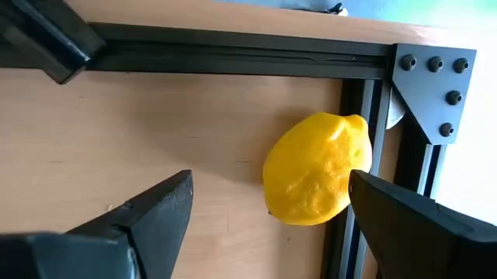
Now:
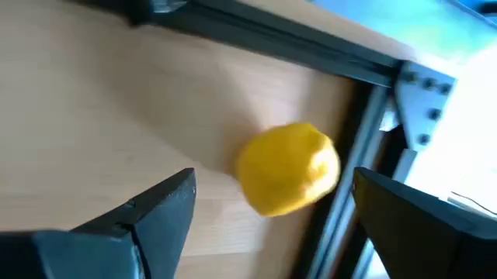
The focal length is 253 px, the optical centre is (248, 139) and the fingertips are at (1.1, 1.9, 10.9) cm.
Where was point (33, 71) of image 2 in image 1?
out of view
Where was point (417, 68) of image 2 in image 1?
[412, 49]
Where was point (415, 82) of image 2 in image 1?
[414, 66]
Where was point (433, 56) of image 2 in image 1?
[435, 29]
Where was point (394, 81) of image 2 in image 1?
[390, 71]
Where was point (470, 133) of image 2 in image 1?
out of view
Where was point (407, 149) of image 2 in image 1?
[430, 144]
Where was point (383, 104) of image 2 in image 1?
[381, 99]
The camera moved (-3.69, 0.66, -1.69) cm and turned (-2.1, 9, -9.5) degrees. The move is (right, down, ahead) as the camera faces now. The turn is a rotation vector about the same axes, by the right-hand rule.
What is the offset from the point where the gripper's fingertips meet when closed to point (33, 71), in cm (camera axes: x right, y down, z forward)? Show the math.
Match in image 1: out of view, so can't triangulate
Estimated depth: about 11.8 cm
Right of the camera: about -10.2 cm
Down from the camera: about -3.2 cm
Offset = (right, down, depth) - fingertips = (-10.2, -3.2, 11.8) - (1.1, 1.9, 10.9) = (-11.3, -5.1, 0.9) cm
If I closed now, would that point be between the fingertips? no
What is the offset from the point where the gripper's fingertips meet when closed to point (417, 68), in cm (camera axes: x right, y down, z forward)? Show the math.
Match in image 1: (412, 49)
Lens distortion: small
Corrected for the turn = (412, 49) rotated by (2.1, -9, 9.5) degrees = (374, 70)
Shift in x = 374 - 417 = -43 px
Pixels from centre = 374 - 248 = 126 px
Depth = (focal length * move right - pixels from centre * move ahead) / shift = (253 * (-3.69) - 126 * (-1.69)) / (-43) = (-933.57 - (-212.94)) / (-43) = -720.63 / (-43) = 16.8 cm
Right of the camera = (x - centre x) * depth / focal length = (417 - 248) * 16.8 / 253 = 11.2 cm
Down from the camera = (y - centre y) * depth / focal length = (68 - 139) * 16.8 / 253 = -4.7 cm
Offset = (right, down, depth) - fingertips = (11.2, -4.7, 16.8) - (1.1, 1.9, 10.9) = (10.1, -6.6, 5.9) cm
If I closed now, would that point be between the fingertips? no
